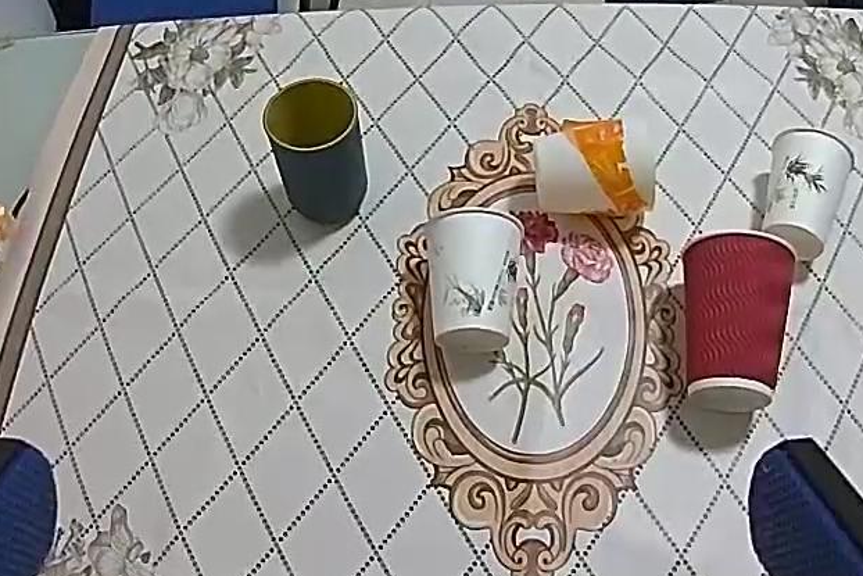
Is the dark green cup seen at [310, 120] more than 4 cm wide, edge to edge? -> Yes.
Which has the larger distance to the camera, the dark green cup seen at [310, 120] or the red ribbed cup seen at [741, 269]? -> The dark green cup.
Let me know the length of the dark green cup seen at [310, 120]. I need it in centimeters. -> About 11.9 cm.
